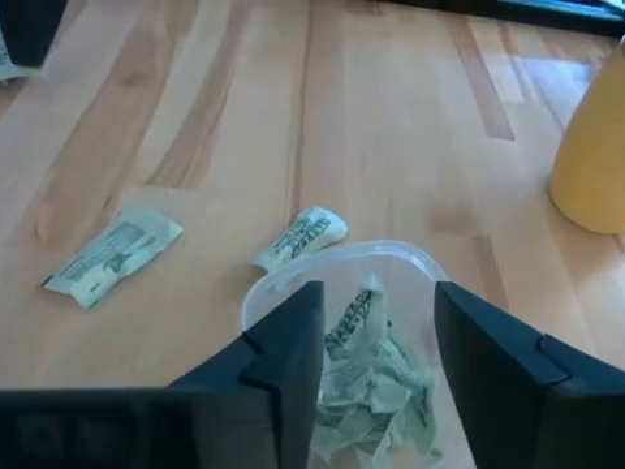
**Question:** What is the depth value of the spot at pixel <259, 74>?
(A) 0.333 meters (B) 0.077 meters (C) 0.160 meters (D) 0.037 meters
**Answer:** A

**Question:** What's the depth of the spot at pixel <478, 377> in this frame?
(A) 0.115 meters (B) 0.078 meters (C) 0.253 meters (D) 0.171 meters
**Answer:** B

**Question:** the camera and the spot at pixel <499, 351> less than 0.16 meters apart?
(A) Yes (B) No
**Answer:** A

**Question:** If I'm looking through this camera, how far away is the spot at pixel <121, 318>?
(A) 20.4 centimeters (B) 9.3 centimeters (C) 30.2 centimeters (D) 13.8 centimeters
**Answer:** A

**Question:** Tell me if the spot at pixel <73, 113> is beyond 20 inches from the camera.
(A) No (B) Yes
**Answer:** A

